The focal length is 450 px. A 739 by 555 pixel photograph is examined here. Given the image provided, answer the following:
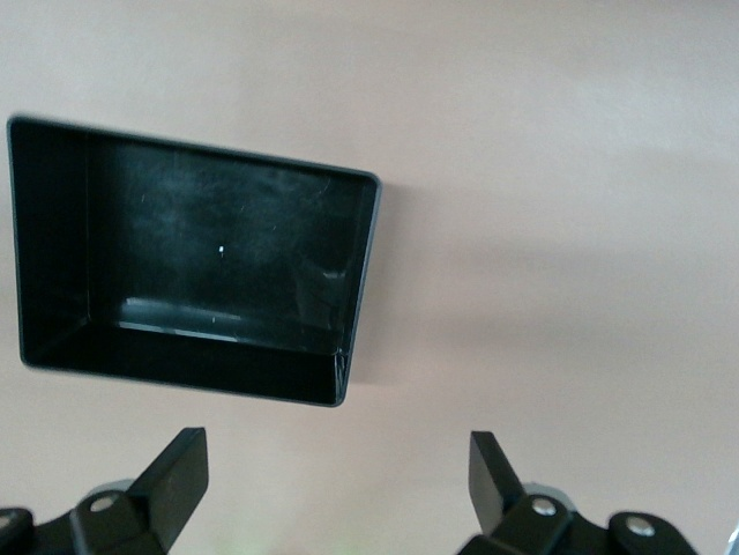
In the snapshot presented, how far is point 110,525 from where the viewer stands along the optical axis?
99 millimetres

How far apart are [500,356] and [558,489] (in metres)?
0.23

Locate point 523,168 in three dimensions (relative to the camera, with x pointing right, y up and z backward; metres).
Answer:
(0.171, 0.125, -0.504)

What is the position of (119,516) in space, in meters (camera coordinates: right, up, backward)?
(-0.059, -0.055, -0.102)

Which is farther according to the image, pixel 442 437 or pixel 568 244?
pixel 442 437

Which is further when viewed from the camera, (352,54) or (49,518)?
(49,518)

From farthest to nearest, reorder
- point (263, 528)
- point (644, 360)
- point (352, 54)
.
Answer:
point (263, 528)
point (644, 360)
point (352, 54)

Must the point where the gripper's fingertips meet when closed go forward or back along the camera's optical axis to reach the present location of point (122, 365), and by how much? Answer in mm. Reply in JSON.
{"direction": "forward", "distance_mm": 285}

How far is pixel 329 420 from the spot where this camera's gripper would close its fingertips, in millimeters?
436

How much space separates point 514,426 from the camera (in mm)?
595

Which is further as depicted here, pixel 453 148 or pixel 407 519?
pixel 407 519

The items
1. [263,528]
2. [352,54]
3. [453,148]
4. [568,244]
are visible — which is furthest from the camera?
[263,528]

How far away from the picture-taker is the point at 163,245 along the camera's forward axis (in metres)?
0.50

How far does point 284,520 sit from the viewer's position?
2.036 feet

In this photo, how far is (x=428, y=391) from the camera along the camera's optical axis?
0.57 metres

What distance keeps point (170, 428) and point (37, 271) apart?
0.26 meters

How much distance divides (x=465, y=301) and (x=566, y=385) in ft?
0.60

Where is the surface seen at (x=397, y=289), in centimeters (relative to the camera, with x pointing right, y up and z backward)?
(3.0, -1.2, -53.6)

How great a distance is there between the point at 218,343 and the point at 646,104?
55.3cm

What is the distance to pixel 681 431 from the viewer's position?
0.61m

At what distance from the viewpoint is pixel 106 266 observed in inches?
19.58

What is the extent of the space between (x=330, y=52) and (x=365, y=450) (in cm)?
48.3

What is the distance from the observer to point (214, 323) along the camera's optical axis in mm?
524

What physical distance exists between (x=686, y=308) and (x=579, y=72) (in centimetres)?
32.3

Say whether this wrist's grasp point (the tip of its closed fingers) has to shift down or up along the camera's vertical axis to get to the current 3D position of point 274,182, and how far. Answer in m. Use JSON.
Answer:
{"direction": "up", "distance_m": 0.165}

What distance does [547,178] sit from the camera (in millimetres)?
508

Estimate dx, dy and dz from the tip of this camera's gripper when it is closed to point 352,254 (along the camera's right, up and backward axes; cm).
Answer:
(-1.2, 8.7, -34.6)
